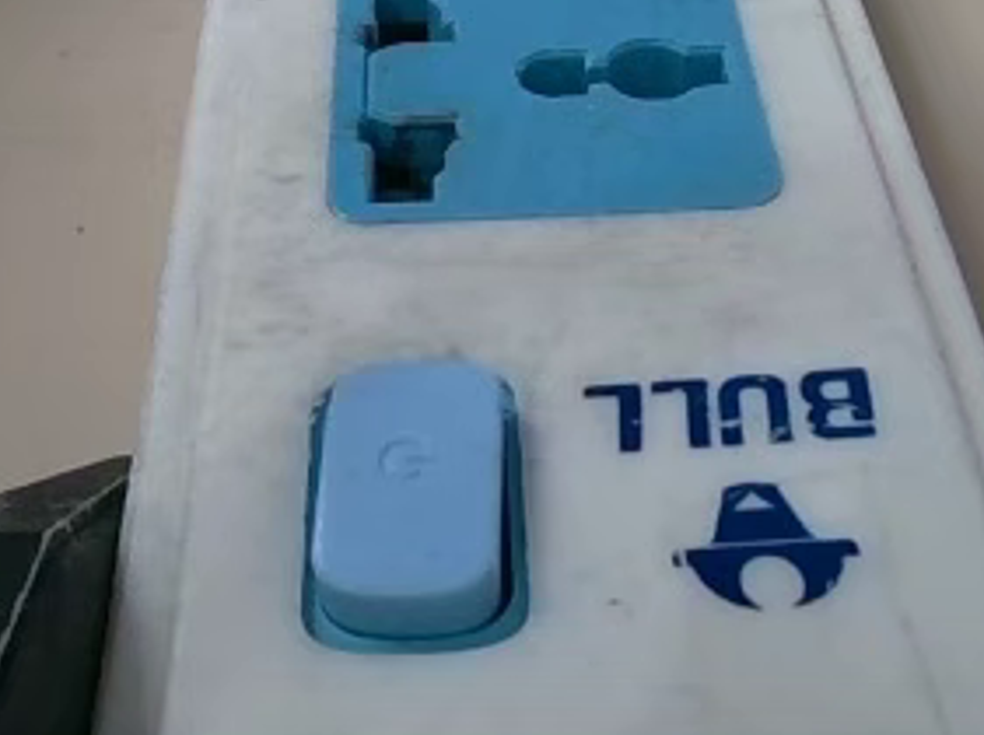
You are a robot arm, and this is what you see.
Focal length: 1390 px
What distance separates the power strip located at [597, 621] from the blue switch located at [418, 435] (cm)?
1.5 centimeters
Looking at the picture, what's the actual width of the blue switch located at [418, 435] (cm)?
1.1 centimeters
